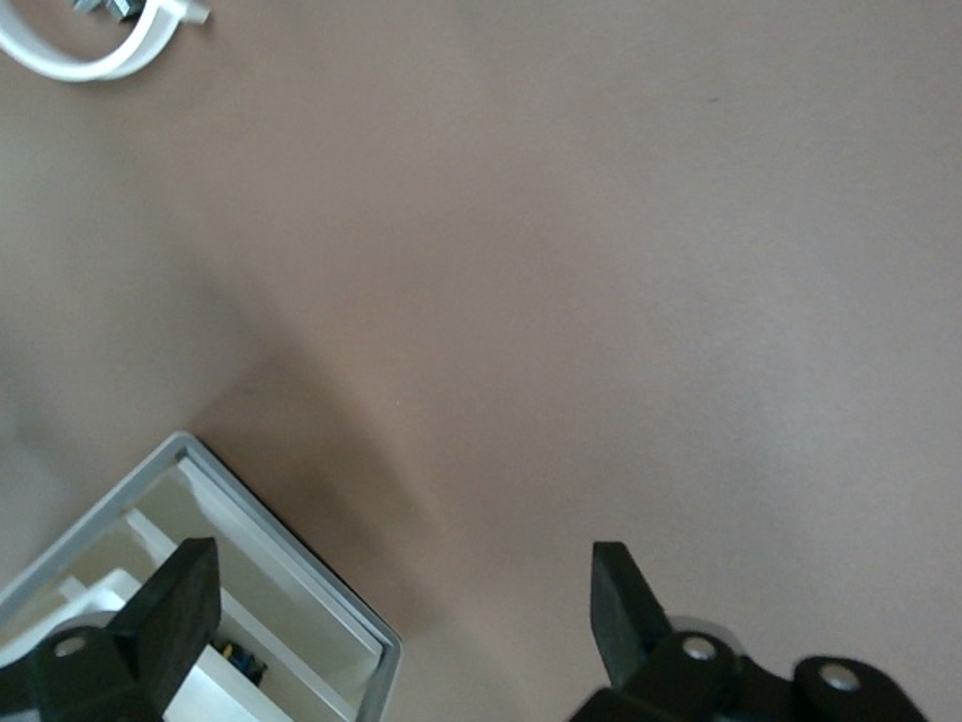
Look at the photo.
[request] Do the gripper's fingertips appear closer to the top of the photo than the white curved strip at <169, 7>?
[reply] No.
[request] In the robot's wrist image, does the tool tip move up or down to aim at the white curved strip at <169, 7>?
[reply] In the wrist camera frame, the gripper points at the white curved strip at <169, 7> by going up.
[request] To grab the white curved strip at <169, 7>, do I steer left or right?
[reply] Relative to the gripper, the white curved strip at <169, 7> is on the left.
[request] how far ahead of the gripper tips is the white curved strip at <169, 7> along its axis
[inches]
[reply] Moving straight along its axis, the tool tip reaches the level of the white curved strip at <169, 7> after 9.0 inches.
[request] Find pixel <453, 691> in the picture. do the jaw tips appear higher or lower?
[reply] In the picture, the jaw tips appear higher than pixel <453, 691>.
